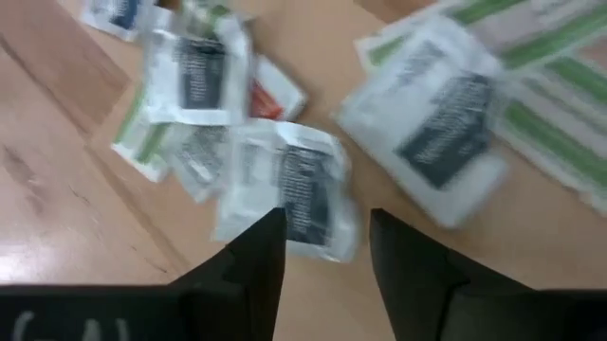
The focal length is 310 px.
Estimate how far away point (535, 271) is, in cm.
8.6
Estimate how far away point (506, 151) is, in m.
0.089
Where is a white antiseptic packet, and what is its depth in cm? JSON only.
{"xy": [289, 164], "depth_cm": 10.6}
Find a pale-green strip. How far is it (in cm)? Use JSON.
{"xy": [538, 131], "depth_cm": 8.6}
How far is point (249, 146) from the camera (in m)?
0.110
